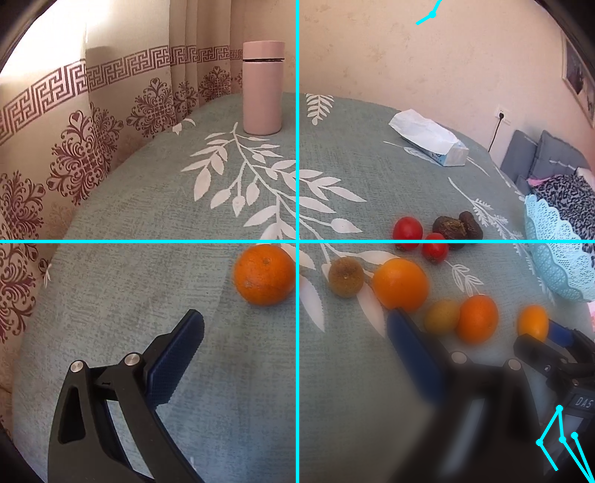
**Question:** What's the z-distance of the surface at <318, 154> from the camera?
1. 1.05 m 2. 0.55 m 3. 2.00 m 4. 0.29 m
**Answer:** 4

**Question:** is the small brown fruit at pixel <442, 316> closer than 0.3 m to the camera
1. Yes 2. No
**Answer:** 1

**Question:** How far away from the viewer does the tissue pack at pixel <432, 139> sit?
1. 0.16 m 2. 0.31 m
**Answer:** 2

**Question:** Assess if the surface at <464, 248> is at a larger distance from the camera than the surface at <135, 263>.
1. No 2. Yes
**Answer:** 2

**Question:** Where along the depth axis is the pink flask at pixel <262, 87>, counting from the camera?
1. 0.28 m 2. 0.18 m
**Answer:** 1

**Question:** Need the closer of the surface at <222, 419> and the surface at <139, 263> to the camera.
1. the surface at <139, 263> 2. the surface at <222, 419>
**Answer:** 2

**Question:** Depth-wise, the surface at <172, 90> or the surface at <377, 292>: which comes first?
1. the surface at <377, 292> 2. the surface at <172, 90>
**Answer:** 1

